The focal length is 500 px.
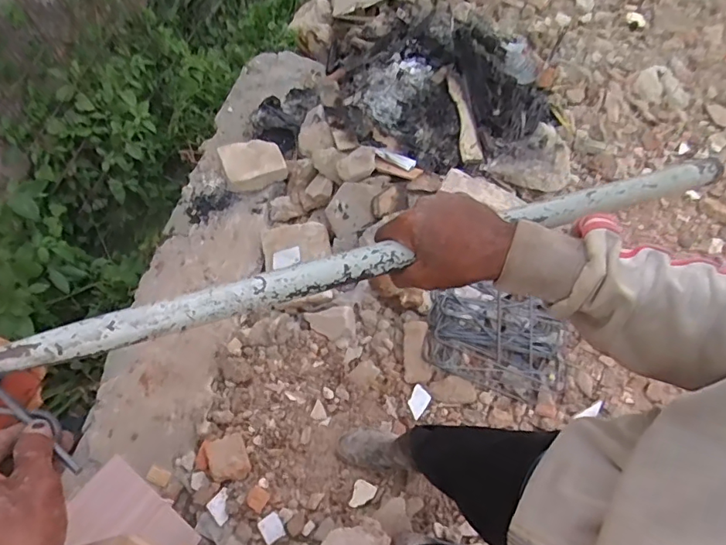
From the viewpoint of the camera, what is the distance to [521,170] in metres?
1.794

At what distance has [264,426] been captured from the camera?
133.2 cm

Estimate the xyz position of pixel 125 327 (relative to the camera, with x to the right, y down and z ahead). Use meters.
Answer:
(-0.189, 0.043, 0.382)

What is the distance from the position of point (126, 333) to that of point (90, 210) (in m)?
1.812

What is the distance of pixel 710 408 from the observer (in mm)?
324

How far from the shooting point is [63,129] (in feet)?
5.849

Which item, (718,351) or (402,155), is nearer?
(718,351)

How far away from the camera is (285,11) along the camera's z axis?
8.229ft

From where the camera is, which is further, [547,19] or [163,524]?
[547,19]

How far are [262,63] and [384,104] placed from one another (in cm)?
62.9

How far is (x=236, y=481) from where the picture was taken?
124.0cm

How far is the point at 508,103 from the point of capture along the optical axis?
1925 mm

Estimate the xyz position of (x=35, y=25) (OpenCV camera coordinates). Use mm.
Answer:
(-1201, -905, 1739)

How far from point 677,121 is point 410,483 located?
186.9 centimetres

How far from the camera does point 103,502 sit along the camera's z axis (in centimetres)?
104.7

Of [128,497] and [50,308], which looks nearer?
[128,497]

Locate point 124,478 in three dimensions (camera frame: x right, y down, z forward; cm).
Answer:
(-55.0, 47.4, 111.0)

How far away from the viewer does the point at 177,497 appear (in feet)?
4.094

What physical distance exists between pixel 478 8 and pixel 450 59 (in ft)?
2.591

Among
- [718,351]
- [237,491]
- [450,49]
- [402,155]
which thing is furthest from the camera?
[450,49]

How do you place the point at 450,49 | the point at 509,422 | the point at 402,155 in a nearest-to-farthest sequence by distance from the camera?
the point at 509,422
the point at 402,155
the point at 450,49

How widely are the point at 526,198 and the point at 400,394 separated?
84.2cm

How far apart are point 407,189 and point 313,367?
0.644 metres
